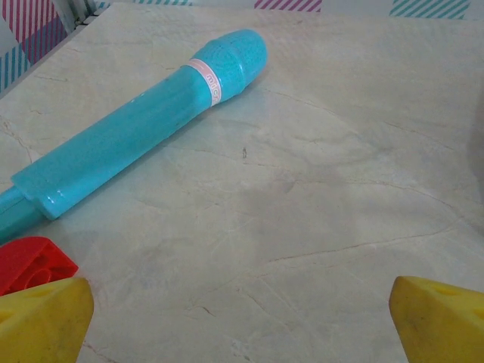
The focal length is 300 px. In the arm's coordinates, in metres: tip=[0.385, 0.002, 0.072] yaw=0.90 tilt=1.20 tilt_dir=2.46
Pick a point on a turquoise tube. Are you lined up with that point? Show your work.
Turquoise tube: at (136, 128)
Spot straight below the gripper: (239, 341)
Error right in the picture ~ -0.063 m
Error up in the picture ~ 0.113 m
Picture right, in the arm's axes = (cos(yaw), sin(yaw)) = (cos(0.90), sin(0.90)) = (0.622, 0.783)
Picture up, in the arm's axes = (-sin(yaw), cos(yaw)) = (-0.783, 0.622)
Move = error right * picture right + error up * picture up = -0.063 * (0.622, 0.783) + 0.113 * (-0.783, 0.622) = (-0.128, 0.021) m
New position = tip + move = (0.385, 0.002) + (-0.128, 0.021) = (0.257, 0.023) m
Distance to move = sqrt((-0.128)**2 + 0.021**2) = 0.130 m
Lined up (within 0.02 m)? 0.130 >= 0.02, so no
